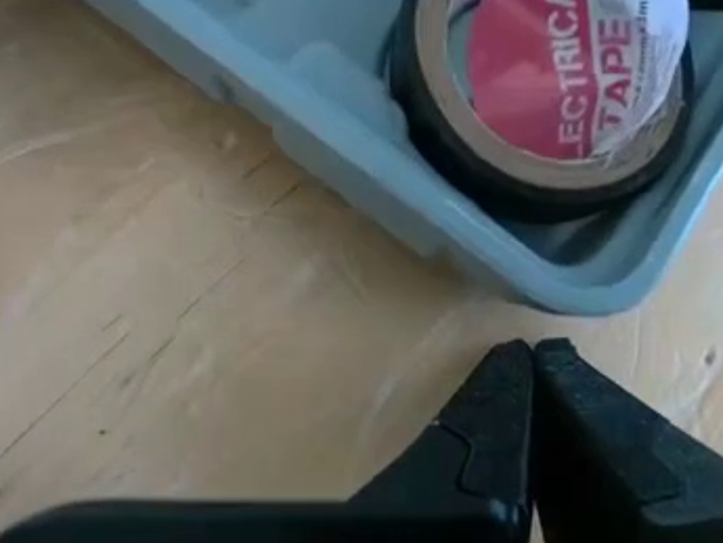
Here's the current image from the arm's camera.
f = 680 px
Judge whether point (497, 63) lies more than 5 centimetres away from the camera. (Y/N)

Y

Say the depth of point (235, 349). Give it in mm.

109 millimetres

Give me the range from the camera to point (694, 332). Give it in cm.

11.0 centimetres

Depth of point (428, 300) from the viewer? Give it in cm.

11.1 centimetres

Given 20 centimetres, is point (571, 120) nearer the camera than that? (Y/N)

Y

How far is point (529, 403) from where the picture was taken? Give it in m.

0.082 metres

